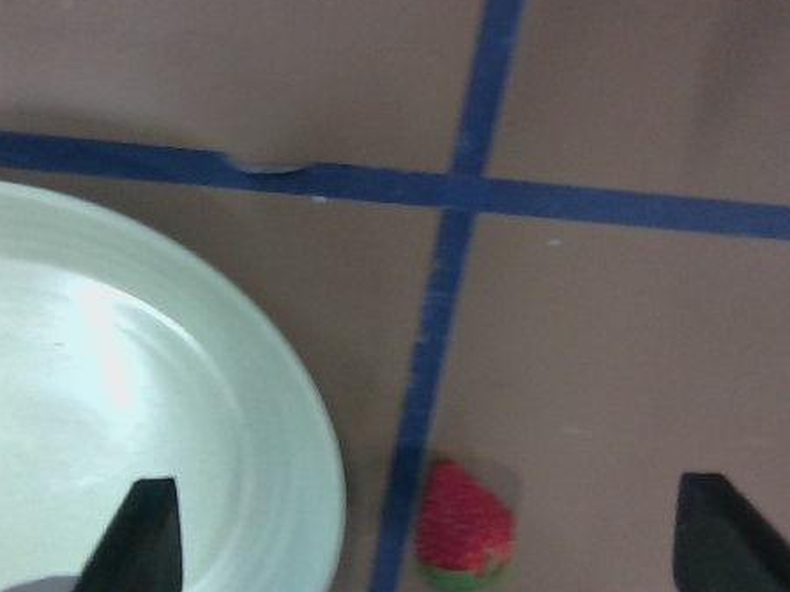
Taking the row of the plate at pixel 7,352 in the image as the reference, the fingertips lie below it.
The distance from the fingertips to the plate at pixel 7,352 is 13.2 centimeters.
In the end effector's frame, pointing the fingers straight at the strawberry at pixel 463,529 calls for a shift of 1.6 centimeters to the right and 4.8 centimeters down.
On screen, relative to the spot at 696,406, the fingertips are lower.
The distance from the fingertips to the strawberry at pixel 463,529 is 9.3 centimeters.
